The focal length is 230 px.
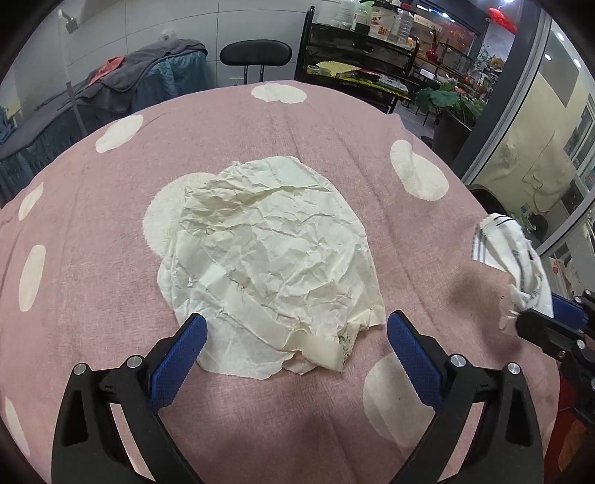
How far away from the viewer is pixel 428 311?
0.475 ft

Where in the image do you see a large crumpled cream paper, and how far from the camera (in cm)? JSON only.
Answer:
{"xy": [272, 246], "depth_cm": 11.7}

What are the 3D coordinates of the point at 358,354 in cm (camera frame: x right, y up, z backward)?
(3.9, -6.7, -13.4)

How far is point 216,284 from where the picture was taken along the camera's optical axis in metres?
0.116

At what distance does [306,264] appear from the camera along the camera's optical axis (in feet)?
0.380

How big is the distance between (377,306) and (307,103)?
0.699 ft

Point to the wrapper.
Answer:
[517,261]

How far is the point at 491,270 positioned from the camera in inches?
5.43

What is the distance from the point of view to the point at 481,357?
0.110 m

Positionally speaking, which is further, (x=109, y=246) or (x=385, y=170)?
(x=385, y=170)

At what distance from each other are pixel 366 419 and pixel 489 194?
17.74 inches

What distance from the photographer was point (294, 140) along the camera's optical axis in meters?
0.174

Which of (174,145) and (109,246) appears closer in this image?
(109,246)

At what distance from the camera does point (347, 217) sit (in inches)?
5.21

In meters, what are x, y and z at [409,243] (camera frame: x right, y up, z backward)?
(0.085, 0.005, -0.160)

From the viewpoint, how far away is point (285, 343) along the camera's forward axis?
0.109 metres

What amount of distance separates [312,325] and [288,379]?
3.6 cm

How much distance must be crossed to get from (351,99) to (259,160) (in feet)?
0.671

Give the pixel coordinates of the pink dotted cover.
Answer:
(93, 268)

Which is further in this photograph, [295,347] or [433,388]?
[295,347]
